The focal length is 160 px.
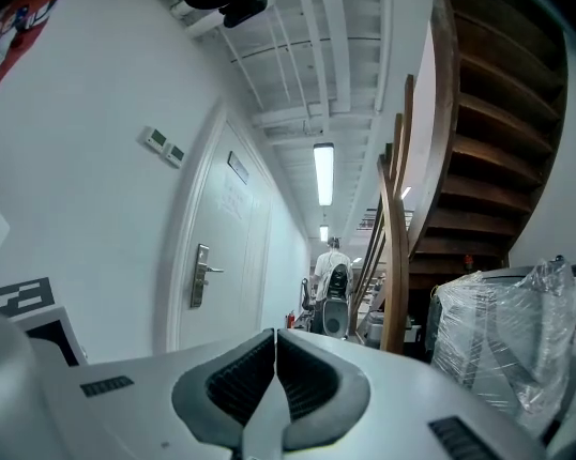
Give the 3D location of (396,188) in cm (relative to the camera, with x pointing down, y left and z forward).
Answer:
(-47.2, -119.9, 162.5)

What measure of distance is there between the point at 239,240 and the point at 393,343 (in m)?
1.757

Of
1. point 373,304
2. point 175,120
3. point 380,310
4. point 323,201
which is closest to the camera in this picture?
point 175,120

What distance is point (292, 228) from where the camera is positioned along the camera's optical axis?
132.08 inches

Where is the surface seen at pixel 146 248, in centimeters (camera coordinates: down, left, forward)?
(7.0, 63.1, 56.4)

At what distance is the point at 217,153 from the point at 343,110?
124.3cm

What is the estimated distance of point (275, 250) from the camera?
91.33 inches

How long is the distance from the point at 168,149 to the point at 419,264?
7.716ft

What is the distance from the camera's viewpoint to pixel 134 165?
50.5 centimetres

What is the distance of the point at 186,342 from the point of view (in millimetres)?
709

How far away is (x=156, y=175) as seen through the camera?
62.4 centimetres

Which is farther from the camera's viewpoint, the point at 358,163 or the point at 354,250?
the point at 354,250

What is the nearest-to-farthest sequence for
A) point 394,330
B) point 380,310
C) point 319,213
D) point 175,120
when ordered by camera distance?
point 175,120 < point 394,330 < point 380,310 < point 319,213

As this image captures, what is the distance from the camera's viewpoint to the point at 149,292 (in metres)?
0.551

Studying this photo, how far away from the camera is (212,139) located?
978 millimetres

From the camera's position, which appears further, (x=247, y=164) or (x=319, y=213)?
(x=319, y=213)

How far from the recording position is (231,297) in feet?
4.002

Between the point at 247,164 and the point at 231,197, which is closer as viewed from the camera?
the point at 231,197

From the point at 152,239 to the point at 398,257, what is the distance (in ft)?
6.391

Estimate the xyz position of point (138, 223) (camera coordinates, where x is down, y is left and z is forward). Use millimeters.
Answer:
(-47, 641, 536)

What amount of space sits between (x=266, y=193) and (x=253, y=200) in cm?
37.0

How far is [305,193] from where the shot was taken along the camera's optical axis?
339.3 cm

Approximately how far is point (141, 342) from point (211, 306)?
53.0 centimetres
